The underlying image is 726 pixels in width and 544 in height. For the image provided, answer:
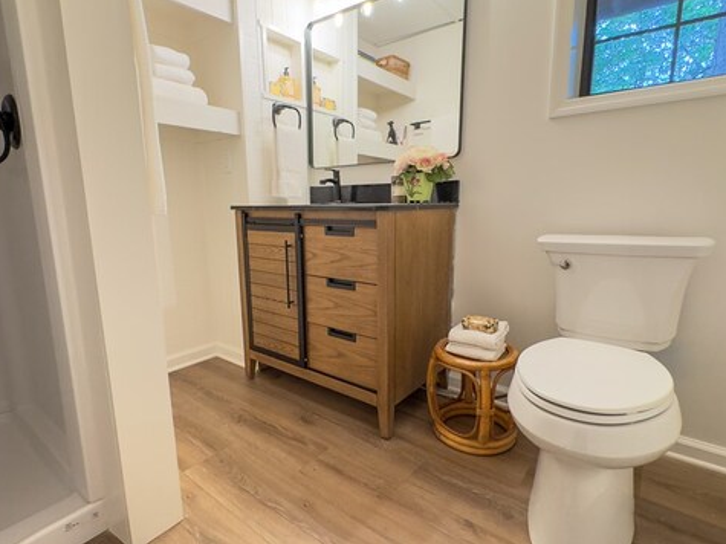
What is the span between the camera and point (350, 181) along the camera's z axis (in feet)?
6.73

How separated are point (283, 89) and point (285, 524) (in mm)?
2037

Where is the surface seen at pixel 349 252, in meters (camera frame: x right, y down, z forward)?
(-0.06, -0.07, 1.45)

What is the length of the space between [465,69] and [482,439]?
1472 mm

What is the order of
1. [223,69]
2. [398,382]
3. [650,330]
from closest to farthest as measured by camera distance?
[650,330] → [398,382] → [223,69]

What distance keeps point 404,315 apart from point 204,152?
151cm

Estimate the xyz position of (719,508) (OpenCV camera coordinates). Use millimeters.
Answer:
(1061, 706, 1184)

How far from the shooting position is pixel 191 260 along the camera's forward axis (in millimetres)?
2186

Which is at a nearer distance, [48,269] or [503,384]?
[48,269]

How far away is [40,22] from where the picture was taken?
821 mm

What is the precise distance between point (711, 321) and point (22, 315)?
238cm

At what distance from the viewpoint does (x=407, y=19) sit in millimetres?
1753

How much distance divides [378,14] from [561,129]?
1.04 metres

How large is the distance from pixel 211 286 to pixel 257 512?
1.45 metres

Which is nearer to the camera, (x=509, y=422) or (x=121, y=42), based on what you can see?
(x=121, y=42)

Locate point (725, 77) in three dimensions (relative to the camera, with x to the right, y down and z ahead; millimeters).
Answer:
(1099, -593, 1206)

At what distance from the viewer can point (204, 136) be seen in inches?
82.6

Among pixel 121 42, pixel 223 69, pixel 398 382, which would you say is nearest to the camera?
pixel 121 42

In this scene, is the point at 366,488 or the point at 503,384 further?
the point at 503,384

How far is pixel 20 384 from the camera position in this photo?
1.45m

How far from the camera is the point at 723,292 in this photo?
128 centimetres

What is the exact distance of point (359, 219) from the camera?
1406 mm

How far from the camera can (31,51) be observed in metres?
0.83
